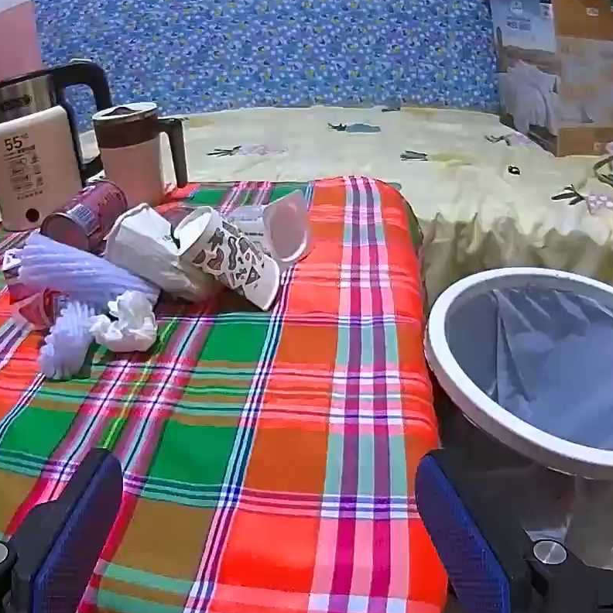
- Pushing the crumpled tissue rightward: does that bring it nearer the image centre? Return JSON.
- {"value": "yes"}
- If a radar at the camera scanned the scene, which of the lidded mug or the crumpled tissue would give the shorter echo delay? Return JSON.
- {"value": "the crumpled tissue"}
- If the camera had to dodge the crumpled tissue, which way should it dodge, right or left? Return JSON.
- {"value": "right"}
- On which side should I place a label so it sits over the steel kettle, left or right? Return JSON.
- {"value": "left"}
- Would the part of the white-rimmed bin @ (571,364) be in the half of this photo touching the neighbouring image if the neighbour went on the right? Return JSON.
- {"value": "yes"}
